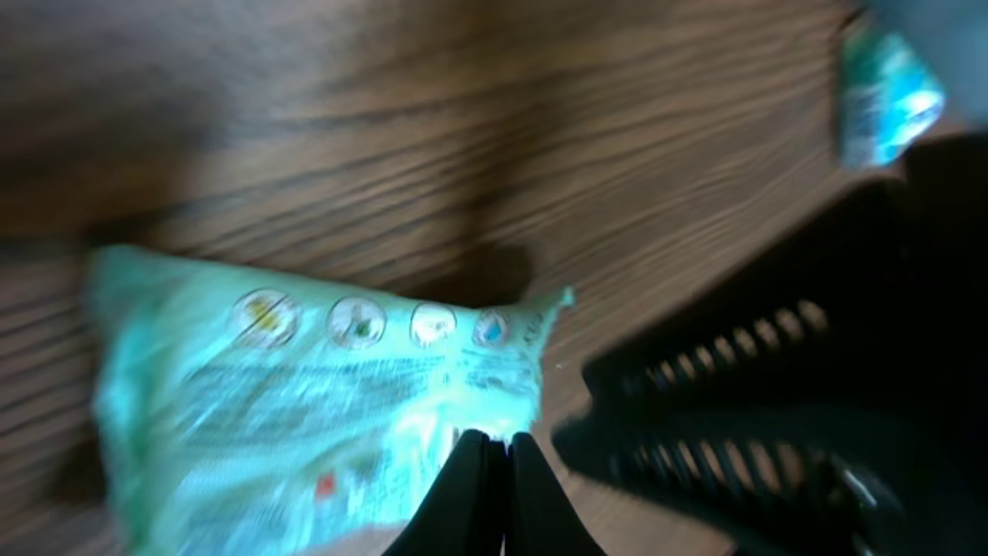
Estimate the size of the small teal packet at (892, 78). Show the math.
True span ≈ 6.5 cm
Endpoints: (892, 34), (892, 159)
Span in the image = 159 − 34 = 125 px
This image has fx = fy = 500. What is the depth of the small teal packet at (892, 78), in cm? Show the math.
Depth = focal length × true span / span in the image = 500 × 6.5 / 125 = 26.0 cm
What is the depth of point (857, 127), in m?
0.26
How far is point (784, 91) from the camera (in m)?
0.23
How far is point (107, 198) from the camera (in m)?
0.10
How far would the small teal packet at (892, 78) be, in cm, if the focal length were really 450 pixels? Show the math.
Depth = focal length × true span / span in the image = 450 × 6.5 / 125 = 23.4 cm
